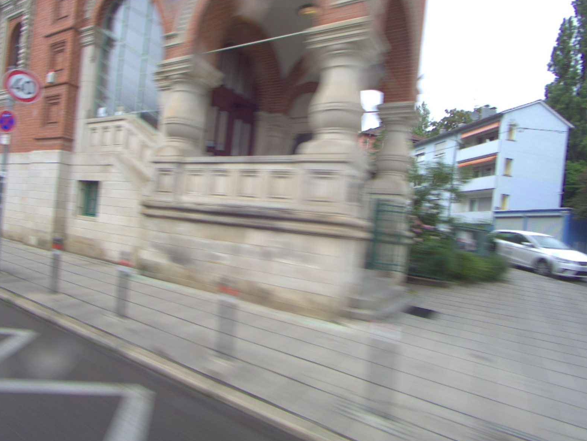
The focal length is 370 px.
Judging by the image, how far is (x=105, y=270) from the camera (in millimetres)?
7974

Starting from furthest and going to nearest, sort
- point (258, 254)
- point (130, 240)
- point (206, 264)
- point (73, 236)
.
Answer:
point (73, 236) > point (130, 240) > point (206, 264) > point (258, 254)

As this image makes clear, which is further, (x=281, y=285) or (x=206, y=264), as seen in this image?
(x=206, y=264)

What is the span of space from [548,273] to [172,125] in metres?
13.2

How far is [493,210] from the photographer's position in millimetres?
30641

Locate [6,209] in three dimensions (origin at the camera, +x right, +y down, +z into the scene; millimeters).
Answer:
(-9063, -335, 11148)

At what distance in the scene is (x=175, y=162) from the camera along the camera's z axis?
24.6 ft

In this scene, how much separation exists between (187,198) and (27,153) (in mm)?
7070

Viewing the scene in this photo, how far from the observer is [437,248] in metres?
11.0

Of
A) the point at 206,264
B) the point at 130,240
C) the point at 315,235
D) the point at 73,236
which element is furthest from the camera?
the point at 73,236

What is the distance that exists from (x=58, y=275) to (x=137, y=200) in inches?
93.2

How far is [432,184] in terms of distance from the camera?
1352 cm

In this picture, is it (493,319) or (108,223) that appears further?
(108,223)

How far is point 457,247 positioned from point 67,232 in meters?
10.6

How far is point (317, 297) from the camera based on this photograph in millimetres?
5797

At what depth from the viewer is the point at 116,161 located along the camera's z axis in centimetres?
893

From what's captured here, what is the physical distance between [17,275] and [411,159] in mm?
8812

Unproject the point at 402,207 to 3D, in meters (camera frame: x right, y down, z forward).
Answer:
(2.45, -0.28, 8.57)

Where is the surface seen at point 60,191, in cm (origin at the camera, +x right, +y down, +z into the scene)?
(-638, -76, 977)

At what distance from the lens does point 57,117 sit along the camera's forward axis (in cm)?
1003

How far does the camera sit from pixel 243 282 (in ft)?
21.2

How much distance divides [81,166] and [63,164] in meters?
0.56

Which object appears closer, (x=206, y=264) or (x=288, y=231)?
(x=288, y=231)
